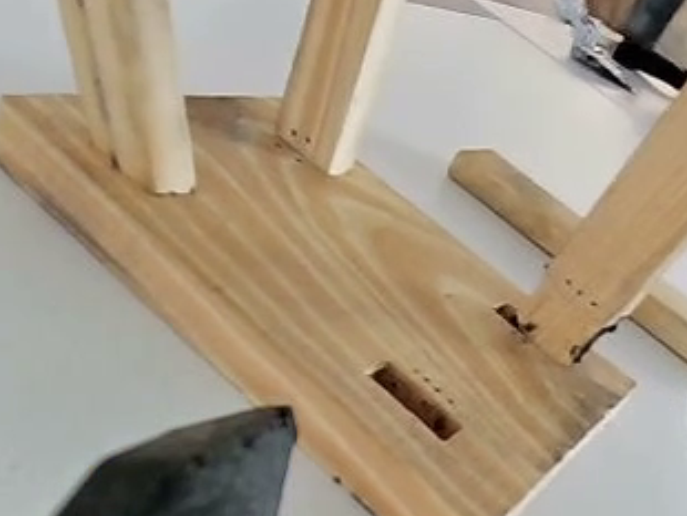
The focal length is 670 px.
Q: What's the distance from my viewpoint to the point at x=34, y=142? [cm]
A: 25.8
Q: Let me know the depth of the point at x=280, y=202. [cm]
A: 27.8
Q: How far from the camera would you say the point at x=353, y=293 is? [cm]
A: 24.4
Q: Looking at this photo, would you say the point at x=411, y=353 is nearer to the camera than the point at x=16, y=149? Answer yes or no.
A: yes
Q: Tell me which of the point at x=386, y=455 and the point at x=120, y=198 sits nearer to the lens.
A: point at x=386, y=455
